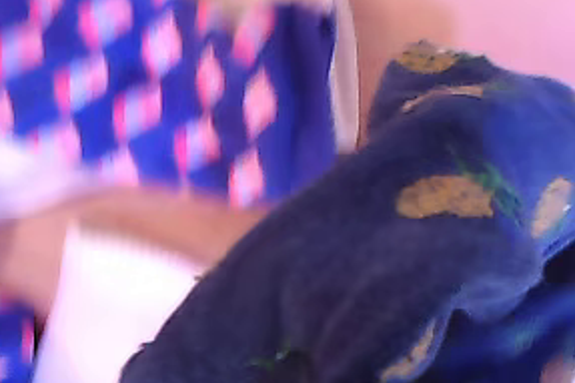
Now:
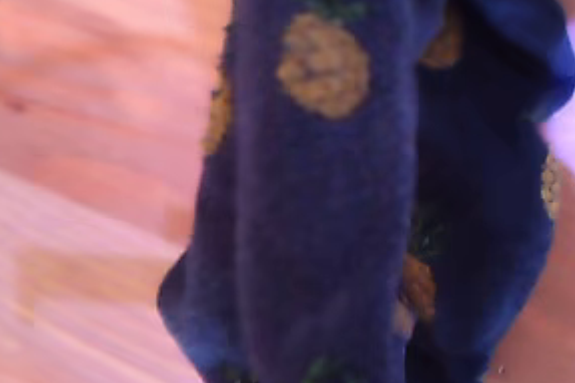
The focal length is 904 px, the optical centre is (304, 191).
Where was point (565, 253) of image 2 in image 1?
out of view
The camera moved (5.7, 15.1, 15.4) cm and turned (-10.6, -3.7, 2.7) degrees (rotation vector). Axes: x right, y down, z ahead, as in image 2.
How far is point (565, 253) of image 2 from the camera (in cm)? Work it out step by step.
Match in image 1: out of view, so can't triangulate
Depth: about 19.9 cm
